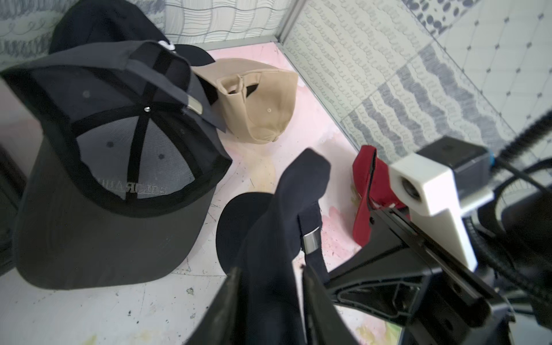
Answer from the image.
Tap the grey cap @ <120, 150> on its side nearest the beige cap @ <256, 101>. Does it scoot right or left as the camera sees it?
left
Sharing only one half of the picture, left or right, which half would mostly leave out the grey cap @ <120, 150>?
right
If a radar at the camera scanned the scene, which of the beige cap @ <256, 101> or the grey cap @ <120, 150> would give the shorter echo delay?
the grey cap
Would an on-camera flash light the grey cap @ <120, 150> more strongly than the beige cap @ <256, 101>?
yes
